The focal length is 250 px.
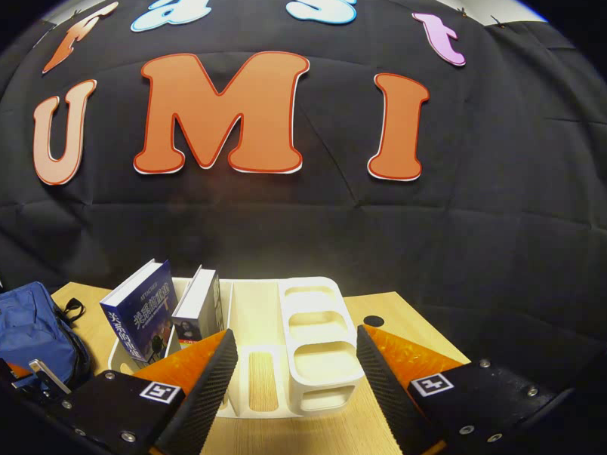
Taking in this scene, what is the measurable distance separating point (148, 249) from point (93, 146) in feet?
1.092

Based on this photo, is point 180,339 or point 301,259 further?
point 301,259

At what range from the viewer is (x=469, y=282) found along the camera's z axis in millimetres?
689

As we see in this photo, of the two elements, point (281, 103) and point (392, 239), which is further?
point (392, 239)

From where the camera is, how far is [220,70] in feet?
1.271

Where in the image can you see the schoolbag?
(21,328)

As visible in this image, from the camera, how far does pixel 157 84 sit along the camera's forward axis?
1.190 ft

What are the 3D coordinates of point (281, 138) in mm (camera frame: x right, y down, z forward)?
(-42, -207, 463)

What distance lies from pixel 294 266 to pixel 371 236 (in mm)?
210

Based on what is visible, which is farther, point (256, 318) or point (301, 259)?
point (301, 259)

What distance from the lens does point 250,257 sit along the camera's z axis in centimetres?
55.7

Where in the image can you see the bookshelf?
[316, 354]

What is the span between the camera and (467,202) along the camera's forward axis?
2.002 feet

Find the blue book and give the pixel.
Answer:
(139,312)

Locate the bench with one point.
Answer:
(286,451)

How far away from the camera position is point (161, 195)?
18.27 inches

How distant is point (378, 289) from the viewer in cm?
66.4

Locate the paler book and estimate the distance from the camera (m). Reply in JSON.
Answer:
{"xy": [198, 305], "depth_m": 0.254}

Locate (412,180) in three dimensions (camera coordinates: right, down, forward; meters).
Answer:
(0.277, -0.132, 0.556)

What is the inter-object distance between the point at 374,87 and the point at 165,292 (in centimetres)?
64.6

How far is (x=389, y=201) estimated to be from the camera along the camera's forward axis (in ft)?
1.851

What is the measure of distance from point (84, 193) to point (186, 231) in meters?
0.301
